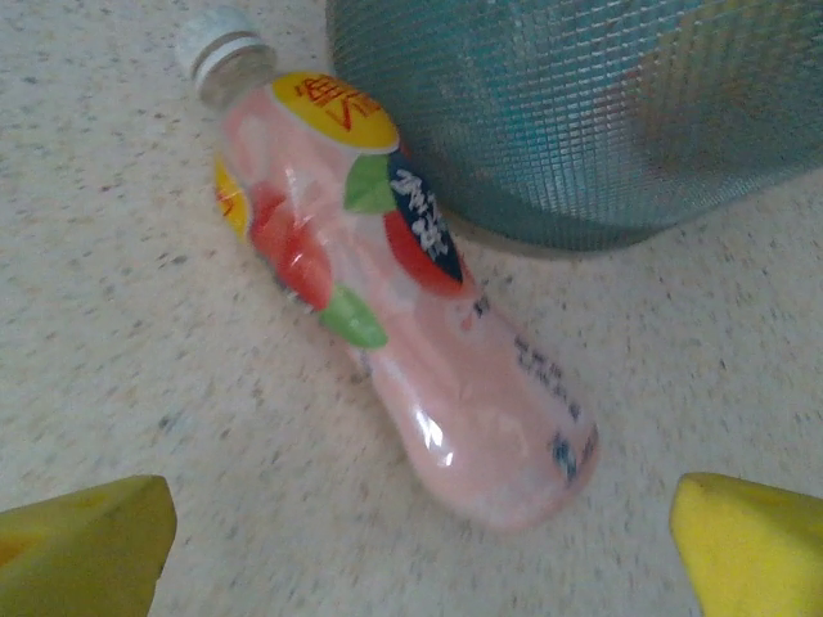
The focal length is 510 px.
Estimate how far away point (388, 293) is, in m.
0.158
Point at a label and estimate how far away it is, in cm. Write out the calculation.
Position in the image: (341, 112)
Edge pixels: (276, 80), (397, 140)
Span in pixels = sqrt((397 - 276)**2 + (140 - 80)**2) = 135 px
Physical span ~ 4.3 cm
Depth = focal length * physical span / span in pixels = 510 * 4.3 / 135 = 16.2 cm
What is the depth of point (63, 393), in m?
0.181
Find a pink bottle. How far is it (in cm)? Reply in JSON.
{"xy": [322, 187], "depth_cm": 15.4}
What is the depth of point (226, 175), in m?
0.165
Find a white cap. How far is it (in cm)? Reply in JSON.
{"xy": [221, 31], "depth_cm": 17.0}
